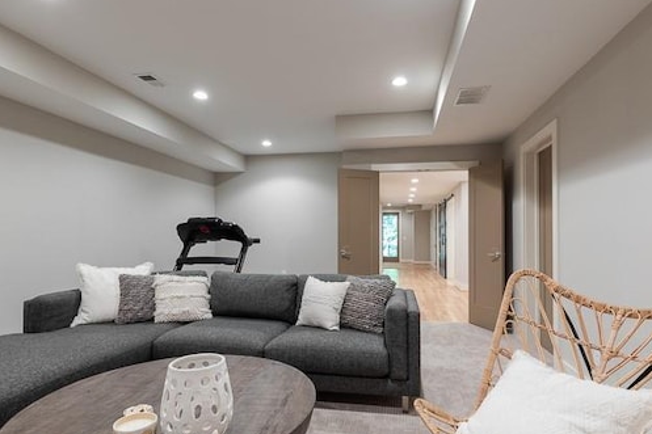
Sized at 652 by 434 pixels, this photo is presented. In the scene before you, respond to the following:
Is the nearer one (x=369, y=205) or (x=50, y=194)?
(x=50, y=194)

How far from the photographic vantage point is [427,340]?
12.9 ft

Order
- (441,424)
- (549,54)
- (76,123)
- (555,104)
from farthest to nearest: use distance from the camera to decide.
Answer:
(76,123) → (555,104) → (549,54) → (441,424)

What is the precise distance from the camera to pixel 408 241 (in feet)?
49.8

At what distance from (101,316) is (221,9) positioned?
2344 mm

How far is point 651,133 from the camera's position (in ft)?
6.32

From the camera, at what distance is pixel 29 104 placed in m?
3.39

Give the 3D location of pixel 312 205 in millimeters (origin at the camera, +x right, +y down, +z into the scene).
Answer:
(-206, -185, 6172)

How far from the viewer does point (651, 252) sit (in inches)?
75.1

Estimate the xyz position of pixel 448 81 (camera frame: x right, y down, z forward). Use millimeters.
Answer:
(989, -1085, 3028)

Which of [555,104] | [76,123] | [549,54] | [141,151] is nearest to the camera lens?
[549,54]

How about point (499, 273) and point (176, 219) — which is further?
point (176, 219)

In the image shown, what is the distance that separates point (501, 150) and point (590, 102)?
239 centimetres

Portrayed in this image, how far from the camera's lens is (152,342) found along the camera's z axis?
8.43 ft

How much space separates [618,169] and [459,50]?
122 cm

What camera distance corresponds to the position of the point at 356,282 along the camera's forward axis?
9.34ft

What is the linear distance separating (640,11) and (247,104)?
132 inches

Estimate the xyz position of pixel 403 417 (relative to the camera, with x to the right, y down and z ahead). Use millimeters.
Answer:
(478, 1234, 2244)

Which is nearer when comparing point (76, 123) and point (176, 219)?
point (76, 123)

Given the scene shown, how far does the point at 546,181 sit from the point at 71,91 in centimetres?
455

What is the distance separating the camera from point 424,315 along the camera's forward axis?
5161 mm

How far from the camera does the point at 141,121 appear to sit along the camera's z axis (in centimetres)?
408

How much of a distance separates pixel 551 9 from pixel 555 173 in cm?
147
